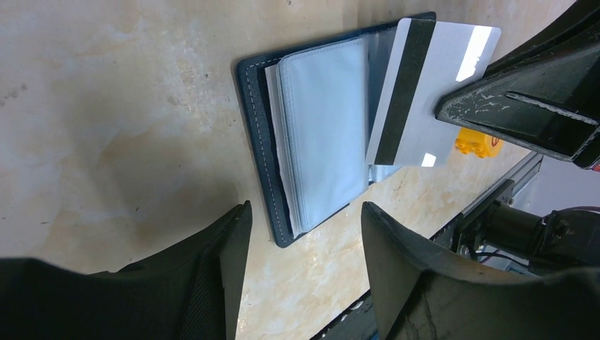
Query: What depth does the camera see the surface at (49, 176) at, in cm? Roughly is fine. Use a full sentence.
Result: The distance between the lens and the surface at (49, 176) is 10 cm.
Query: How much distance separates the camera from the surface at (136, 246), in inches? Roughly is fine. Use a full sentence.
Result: The surface at (136, 246) is at a depth of 5 in.
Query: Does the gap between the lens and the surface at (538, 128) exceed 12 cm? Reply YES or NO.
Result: YES
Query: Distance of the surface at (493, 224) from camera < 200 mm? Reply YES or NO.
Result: NO
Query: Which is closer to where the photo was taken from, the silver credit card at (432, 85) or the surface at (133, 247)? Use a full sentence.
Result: In this photo, of the silver credit card at (432, 85) and the surface at (133, 247), the one closer to the camera is the surface at (133, 247).
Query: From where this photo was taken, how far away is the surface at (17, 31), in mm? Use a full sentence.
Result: The range from the camera to the surface at (17, 31) is 83 mm.
